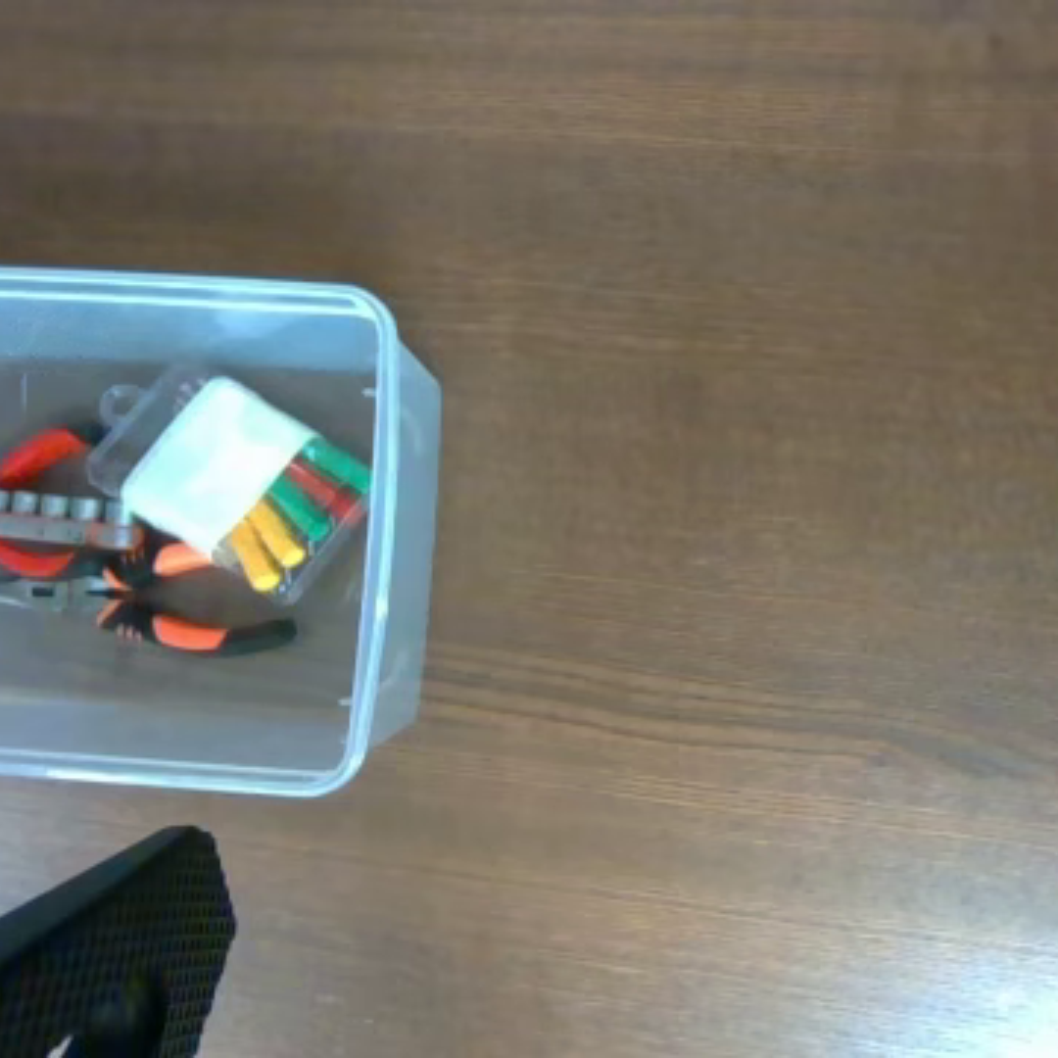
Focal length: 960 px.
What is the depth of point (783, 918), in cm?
42.1
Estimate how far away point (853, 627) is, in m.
0.43
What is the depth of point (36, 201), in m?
0.47
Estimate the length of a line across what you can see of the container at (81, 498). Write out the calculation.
Actual span ≈ 18.8 cm
Edges: (69, 776), (92, 274)
Span in pixels = √((92 − 69)² + (776 − 274)²) = 503 px
